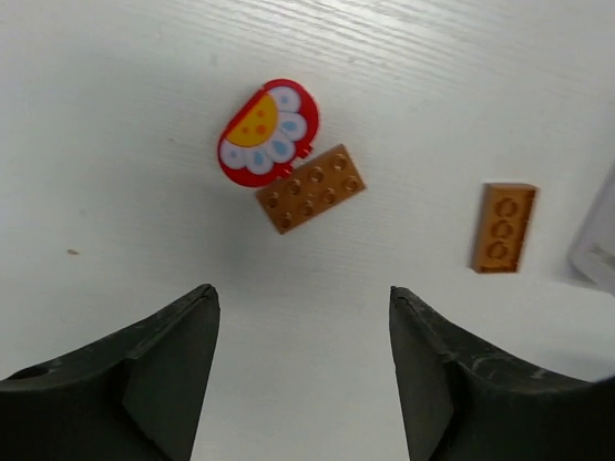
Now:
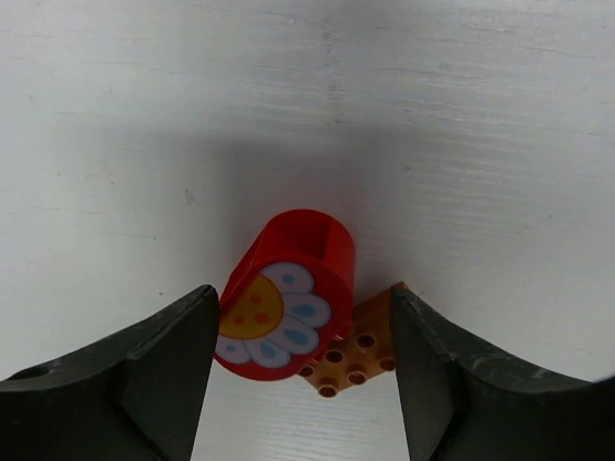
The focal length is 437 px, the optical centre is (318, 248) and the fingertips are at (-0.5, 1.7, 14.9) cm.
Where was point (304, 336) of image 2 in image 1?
[284, 146]
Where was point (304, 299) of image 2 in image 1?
[290, 116]
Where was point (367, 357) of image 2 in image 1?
[315, 191]
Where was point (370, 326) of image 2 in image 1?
[320, 165]
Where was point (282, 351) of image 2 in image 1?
[266, 160]
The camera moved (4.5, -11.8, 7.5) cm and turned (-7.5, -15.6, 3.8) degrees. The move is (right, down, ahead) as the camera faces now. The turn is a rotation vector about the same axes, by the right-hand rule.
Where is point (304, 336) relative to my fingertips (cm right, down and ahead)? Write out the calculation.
Same point in image 1: (284, 146)
Lens distortion: small
Corrected for the turn = (284, 146) rotated by (7.5, 15.6, -3.8) degrees = (396, 80)
Disparity in y = 80 - 336 = -256 px
Pixels from centre = 80 - 248 = -168 px
Depth = (focal length * move down - pixels from centre * move ahead) / disparity = (437 * (-11.8) - (-168) * 7.5) / (-256) = (-5156.6 - (-1260)) / (-256) = -3896.6 / (-256) = 15.2 cm
Right of the camera = (x - centre x) * depth / focal length = (304 - 318) * 15.2 / 437 = -0.5 cm
Down from the camera = (y - centre y) * depth / focal length = (336 - 248) * 15.2 / 437 = 3.1 cm
Offset = (right, down, depth) - fingertips = (-0.5, 3.1, 15.2) - (-0.5, 1.7, 14.9) = (0.0, 1.4, 0.3) cm
If I closed now, would that point be between the fingertips? maybe
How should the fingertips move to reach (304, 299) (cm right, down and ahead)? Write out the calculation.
Same point in image 1: (290, 116)
Lens distortion: small
Corrected for the turn = (290, 116) rotated by (7.5, 15.6, -3.8) degrees = (401, 46)
Disparity in y = 46 - 299 = -253 px
Pixels from centre = 46 - 248 = -202 px
Depth = (focal length * move down - pixels from centre * move ahead) / disparity = (437 * (-11.8) - (-202) * 7.5) / (-253) = (-5156.6 - (-1515)) / (-253) = -3641.6 / (-253) = 14.4 cm
Right of the camera = (x - centre x) * depth / focal length = (304 - 318) * 14.4 / 437 = -0.5 cm
Down from the camera = (y - centre y) * depth / focal length = (299 - 248) * 14.4 / 437 = 1.7 cm
Offset = (right, down, depth) - fingertips = (-0.5, 1.7, 14.4) - (-0.5, 1.7, 14.9) = (0.0, 0.0, -0.5) cm
If I closed now, would that point be between the fingertips? yes
